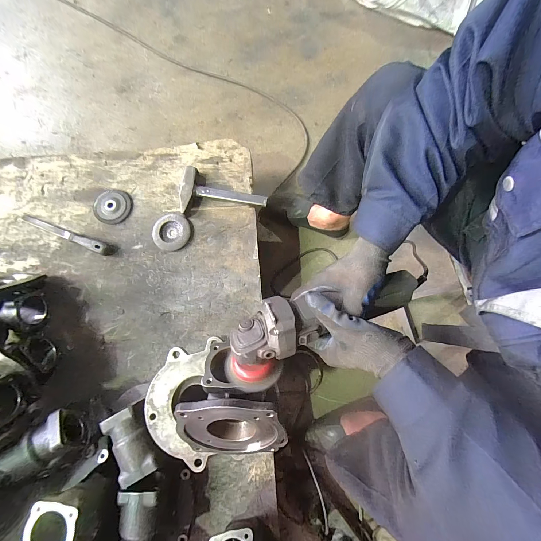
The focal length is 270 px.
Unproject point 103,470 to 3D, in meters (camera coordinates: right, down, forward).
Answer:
(-0.352, 0.422, 0.561)

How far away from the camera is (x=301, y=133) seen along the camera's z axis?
3.000 ft

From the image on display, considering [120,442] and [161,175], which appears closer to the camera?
[120,442]

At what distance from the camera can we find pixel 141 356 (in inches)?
24.63

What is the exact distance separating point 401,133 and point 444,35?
41.89 inches

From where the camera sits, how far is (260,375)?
0.364 meters

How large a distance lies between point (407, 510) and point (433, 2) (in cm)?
142.3

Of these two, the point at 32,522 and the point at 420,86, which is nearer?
the point at 420,86

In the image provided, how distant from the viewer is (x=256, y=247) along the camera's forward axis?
664 millimetres

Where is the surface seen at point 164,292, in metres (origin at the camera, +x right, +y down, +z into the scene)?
(-0.261, 0.054, 0.658)

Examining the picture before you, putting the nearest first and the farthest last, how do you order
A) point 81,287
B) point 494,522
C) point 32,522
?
point 494,522 → point 32,522 → point 81,287

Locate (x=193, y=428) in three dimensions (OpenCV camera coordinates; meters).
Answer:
(-0.115, 0.234, 0.394)

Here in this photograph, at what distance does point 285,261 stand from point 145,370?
46.6 centimetres

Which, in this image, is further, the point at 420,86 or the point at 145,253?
the point at 145,253

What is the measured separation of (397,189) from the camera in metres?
0.332

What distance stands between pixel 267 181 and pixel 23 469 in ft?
2.907

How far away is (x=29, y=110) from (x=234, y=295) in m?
1.072

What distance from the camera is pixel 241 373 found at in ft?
1.215

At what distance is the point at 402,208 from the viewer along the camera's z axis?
0.333m

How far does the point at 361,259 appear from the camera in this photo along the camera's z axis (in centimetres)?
35.1

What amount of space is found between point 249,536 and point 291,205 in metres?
0.743

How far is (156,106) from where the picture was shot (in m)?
0.967

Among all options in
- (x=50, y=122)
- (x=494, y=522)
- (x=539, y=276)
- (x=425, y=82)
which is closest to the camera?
(x=494, y=522)
